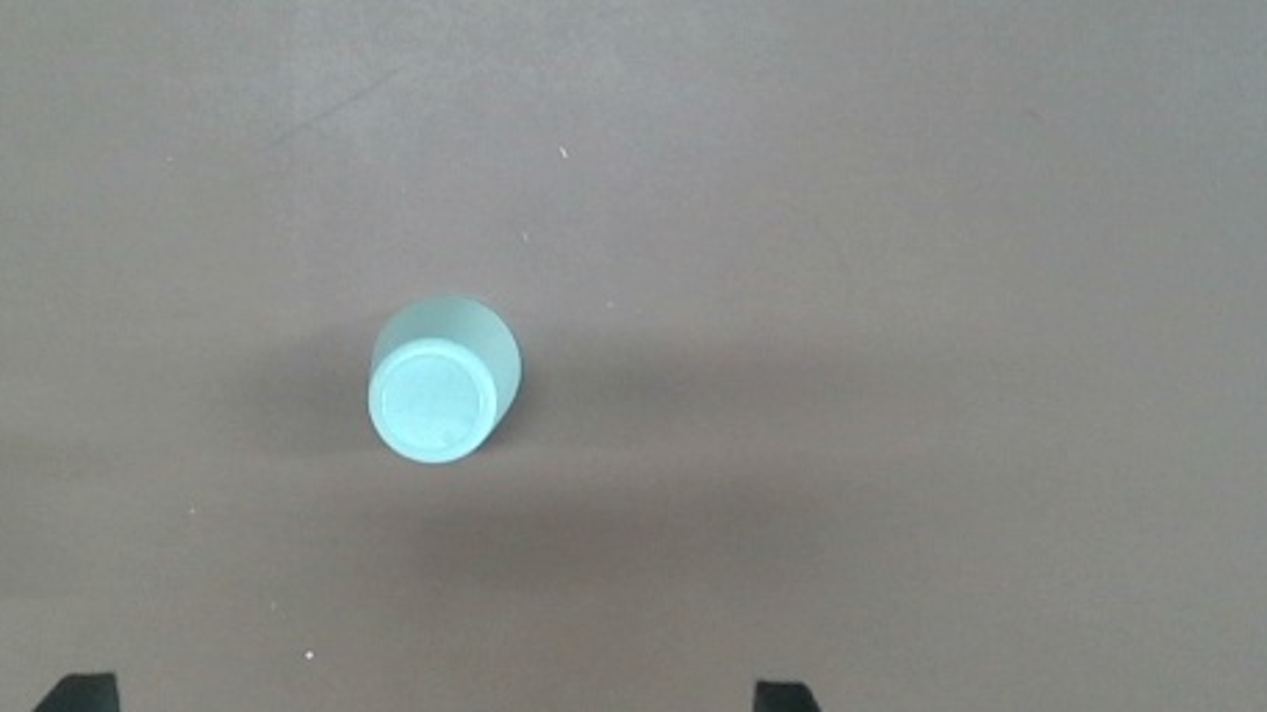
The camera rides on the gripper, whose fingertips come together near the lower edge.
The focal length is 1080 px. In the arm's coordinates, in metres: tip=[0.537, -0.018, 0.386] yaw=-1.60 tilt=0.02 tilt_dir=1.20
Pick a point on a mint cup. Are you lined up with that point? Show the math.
Mint cup: pixel (442, 378)
Spot straight below the gripper: (503, 366)
Error right in the image ≈ -0.026 m
Error up in the image ≈ 0.000 m
Image right, in the arm's axes = (cos(yaw), sin(yaw)) = (cos(-1.60), sin(-1.60)) = (-0.029, -1.000)
Image up, in the arm's axes = (-sin(yaw), cos(yaw)) = (1.000, -0.029)
Move = error right × image right + error up × image up = -0.026 × (-0.029, -1.000) + 0.000 × (1.000, -0.029) = (0.001, 0.026) m
Target = tip + move = (0.537, -0.018) + (0.001, 0.026) = (0.538, 0.008) m
Length of the move = √(0.001² + 0.026²) = 0.026 m
Lined up (within 0.02 m)? 0.026 ≥ 0.02, so no
